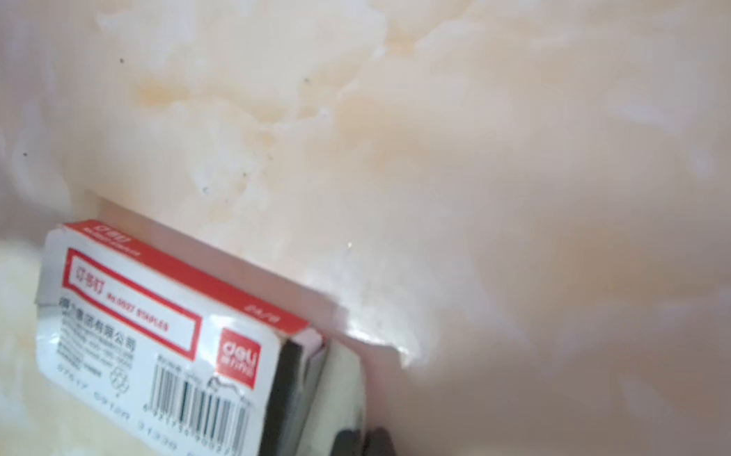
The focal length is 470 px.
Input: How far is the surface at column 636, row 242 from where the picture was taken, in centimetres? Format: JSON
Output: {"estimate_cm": 7.9}
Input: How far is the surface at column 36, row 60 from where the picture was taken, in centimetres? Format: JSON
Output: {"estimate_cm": 12.7}
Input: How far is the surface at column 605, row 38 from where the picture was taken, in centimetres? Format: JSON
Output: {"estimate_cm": 7.6}
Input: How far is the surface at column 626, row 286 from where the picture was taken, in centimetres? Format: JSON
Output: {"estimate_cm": 8.0}
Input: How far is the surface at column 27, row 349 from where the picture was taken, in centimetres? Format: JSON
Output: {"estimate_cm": 14.2}
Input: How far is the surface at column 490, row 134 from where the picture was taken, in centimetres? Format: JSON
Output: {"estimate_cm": 8.5}
